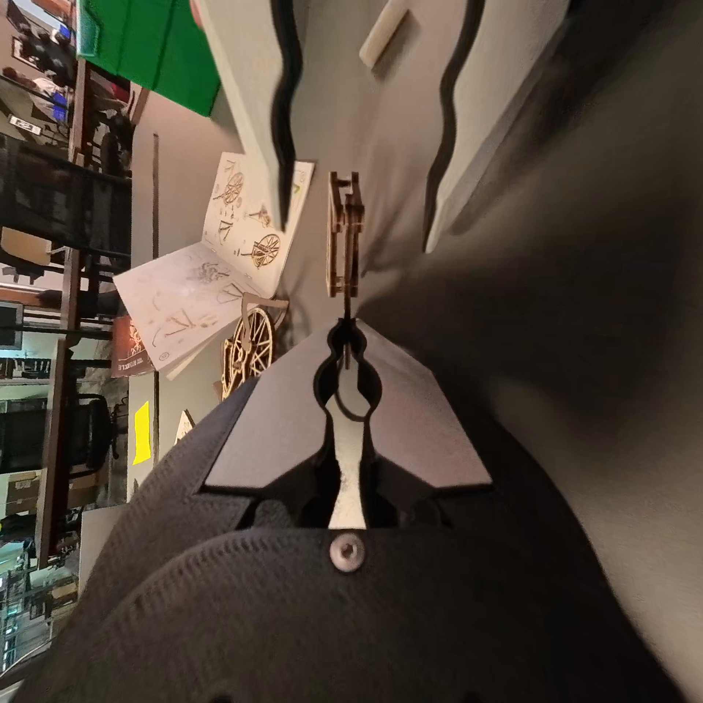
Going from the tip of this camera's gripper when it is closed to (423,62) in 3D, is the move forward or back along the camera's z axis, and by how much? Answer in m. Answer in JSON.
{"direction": "back", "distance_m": 0.018}

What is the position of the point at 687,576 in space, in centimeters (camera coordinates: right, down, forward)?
(8.3, 5.6, 7.3)

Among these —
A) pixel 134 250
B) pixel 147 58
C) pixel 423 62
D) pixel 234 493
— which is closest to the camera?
pixel 234 493

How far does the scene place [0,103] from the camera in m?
4.384

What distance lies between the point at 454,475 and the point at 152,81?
15.82 inches

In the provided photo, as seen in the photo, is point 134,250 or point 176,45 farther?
point 134,250

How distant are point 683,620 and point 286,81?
0.172 meters

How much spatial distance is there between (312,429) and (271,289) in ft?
0.510

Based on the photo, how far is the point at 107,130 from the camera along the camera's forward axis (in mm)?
4071

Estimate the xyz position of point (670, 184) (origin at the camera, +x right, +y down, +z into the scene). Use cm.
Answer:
(8.5, -4.5, 7.9)

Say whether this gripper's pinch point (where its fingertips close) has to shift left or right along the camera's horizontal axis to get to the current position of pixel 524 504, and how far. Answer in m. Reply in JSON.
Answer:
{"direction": "right", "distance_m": 0.036}

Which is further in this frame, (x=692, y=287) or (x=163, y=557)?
(x=692, y=287)

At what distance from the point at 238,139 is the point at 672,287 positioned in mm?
312

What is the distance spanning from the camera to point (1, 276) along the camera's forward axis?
4.614m

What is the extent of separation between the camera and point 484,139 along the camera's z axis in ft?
0.274

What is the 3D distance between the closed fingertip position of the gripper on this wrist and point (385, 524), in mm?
97

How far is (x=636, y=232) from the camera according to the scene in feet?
0.272

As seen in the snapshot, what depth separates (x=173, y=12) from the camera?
24.6 centimetres

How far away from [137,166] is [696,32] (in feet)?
2.414

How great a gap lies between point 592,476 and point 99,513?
572mm

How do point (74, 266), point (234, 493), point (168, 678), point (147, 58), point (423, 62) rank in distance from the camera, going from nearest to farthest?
point (168, 678)
point (234, 493)
point (423, 62)
point (147, 58)
point (74, 266)

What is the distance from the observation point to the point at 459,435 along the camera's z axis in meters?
0.076

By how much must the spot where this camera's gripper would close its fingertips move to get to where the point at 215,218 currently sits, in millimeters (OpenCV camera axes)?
(-132, -113, 134)

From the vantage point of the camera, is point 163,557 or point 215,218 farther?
point 215,218

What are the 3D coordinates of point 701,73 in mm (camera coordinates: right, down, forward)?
(90, -72, 76)

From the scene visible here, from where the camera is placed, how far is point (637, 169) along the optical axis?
84 mm

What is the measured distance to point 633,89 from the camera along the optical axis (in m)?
0.085
